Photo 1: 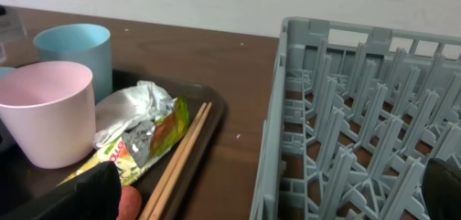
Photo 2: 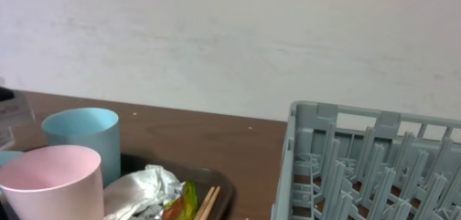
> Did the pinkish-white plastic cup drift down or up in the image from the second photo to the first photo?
up
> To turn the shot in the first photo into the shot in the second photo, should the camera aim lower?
no
